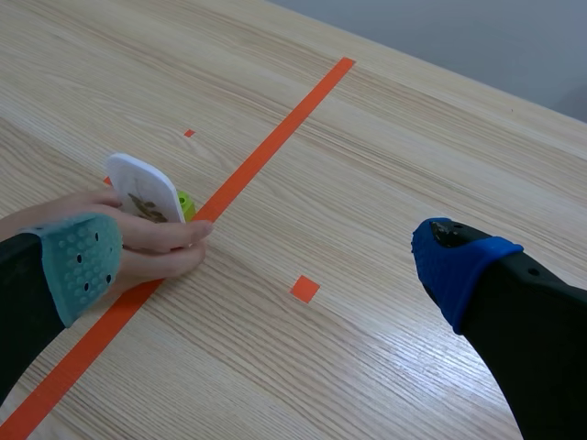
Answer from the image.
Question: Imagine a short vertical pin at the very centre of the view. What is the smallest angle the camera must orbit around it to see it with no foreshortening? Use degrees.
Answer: 58 degrees

